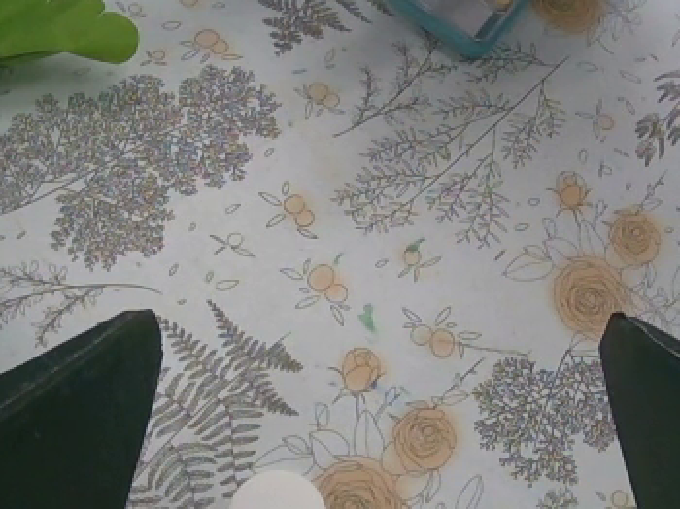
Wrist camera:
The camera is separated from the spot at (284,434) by 0.316 meters.
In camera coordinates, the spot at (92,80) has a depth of 0.357 meters.
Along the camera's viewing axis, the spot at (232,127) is 0.359 meters out.
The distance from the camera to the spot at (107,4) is 0.371 meters.
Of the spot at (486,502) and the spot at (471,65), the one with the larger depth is the spot at (471,65).
